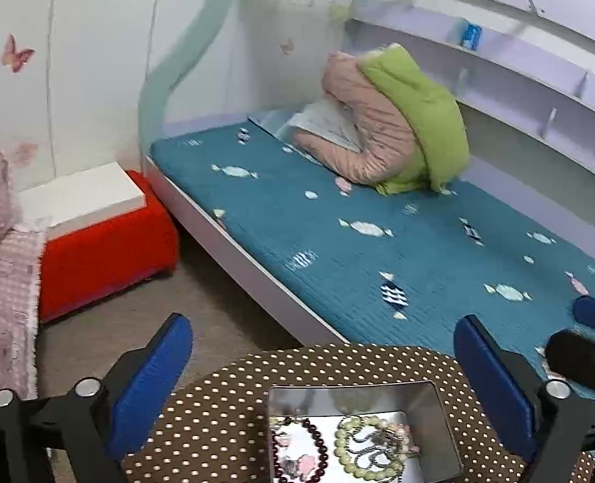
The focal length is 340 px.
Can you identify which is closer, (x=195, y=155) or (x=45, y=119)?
(x=45, y=119)

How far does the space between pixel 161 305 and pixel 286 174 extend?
68.3cm

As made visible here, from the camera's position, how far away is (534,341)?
75.3cm

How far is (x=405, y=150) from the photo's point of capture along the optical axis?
3.840 feet

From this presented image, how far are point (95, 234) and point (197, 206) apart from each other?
35.5cm

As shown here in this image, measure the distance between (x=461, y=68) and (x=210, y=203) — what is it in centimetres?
127.7

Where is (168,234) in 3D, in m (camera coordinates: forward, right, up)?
(1.176, -0.470, 0.023)

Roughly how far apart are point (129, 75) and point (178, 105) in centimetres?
26.3

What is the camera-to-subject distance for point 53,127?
0.938 metres

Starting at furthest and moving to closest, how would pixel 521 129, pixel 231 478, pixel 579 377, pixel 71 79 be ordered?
pixel 521 129, pixel 71 79, pixel 231 478, pixel 579 377

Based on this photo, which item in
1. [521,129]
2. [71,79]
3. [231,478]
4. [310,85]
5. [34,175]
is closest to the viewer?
[231,478]

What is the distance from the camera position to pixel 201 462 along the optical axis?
0.784 feet

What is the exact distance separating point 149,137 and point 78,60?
456mm

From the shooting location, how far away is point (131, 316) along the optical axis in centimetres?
112.2

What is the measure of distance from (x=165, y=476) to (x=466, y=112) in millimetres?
1714

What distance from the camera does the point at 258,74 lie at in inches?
57.56

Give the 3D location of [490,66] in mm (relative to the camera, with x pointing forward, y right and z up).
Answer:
(1216, 868, 789)

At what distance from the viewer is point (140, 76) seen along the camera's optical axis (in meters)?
1.086

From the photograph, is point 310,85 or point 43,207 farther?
point 310,85

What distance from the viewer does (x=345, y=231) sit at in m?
1.040

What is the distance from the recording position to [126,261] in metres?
1.092

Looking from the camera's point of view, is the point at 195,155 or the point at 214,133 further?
the point at 214,133

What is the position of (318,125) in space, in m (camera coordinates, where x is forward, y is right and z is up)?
(1.339, 0.083, 0.476)
